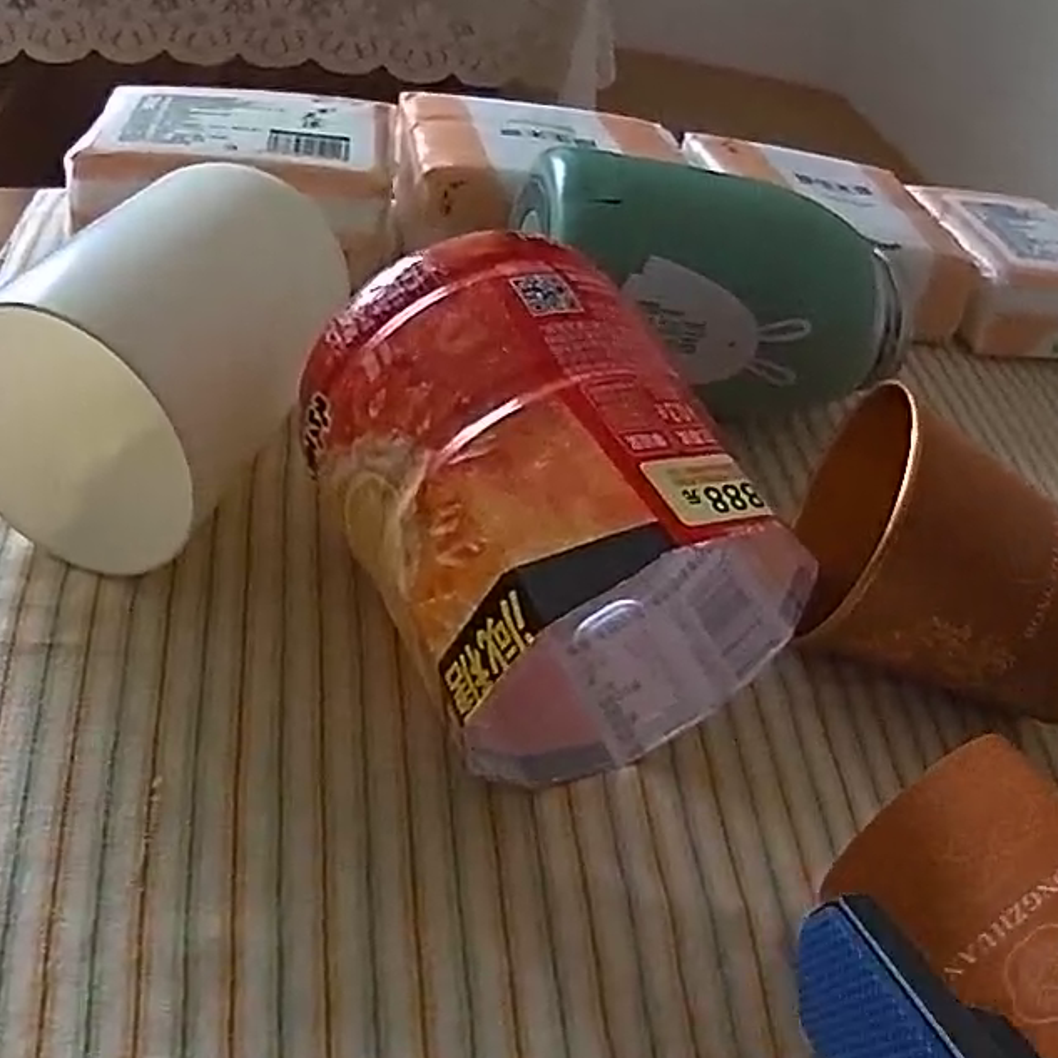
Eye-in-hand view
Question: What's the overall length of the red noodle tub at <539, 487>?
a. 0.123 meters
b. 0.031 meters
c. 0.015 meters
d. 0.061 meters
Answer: a

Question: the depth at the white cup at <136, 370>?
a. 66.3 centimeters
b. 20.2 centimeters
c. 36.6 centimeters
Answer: b

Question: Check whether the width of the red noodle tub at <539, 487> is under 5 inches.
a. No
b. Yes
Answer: b

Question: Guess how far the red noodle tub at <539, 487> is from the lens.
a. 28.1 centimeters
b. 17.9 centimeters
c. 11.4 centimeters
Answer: b

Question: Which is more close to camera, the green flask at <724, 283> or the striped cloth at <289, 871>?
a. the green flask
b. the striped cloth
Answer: b

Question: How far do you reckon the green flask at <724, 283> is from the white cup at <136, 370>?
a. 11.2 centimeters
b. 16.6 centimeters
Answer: b

